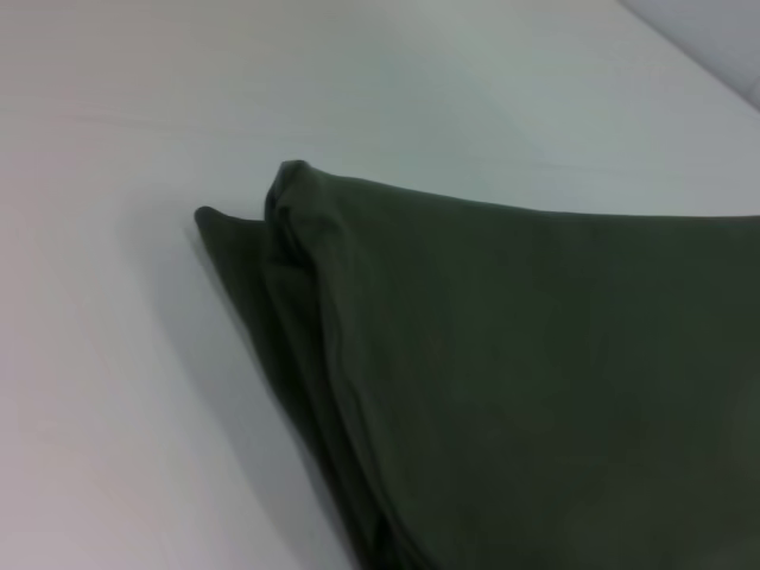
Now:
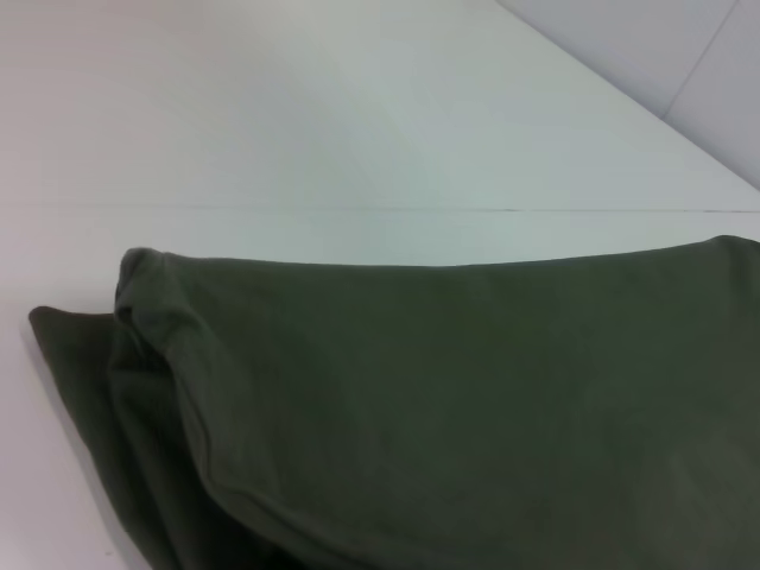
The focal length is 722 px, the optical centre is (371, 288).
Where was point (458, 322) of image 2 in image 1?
[551, 263]
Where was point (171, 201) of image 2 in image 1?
[296, 132]
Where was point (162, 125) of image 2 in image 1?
[283, 64]
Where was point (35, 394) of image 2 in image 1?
[200, 281]
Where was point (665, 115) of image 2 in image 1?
[748, 95]
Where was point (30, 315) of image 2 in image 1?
[195, 213]
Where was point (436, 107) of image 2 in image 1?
[527, 68]
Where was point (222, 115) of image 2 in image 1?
[335, 60]
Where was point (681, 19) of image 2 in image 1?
out of view
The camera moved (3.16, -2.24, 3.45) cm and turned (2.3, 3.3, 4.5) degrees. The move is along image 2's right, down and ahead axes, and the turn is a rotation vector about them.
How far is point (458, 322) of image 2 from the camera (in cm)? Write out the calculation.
In image 1: (551, 263)
Lens distortion: small
With the camera's turn undone = (551, 263) rotated by (-2.3, -3.3, -4.5) degrees = (506, 280)
Disparity in x = 506 - 458 = 48 px
Pixels from centre = 506 - 371 = 135 px
Depth = (focal length * move right - pixels from centre * move ahead) / disparity = (722 * 3.16 - 135 * 3.45) / 48 = (2281.52 - 465.75) / 48 = 1815.77 / 48 = 37.8 cm
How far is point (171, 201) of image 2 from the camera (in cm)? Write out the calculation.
In image 1: (296, 132)
Lens distortion: small
With the camera's turn undone = (296, 132) rotated by (-2.3, -3.3, -4.5) degrees = (244, 169)
Disparity in x = 244 - 171 = 73 px
Pixels from centre = 244 - 371 = -127 px
Depth = (focal length * move right - pixels from centre * move ahead) / disparity = (722 * 3.16 - (-127) * 3.45) / 73 = (2281.52 - (-438.15)) / 73 = 2719.67 / 73 = 37.3 cm
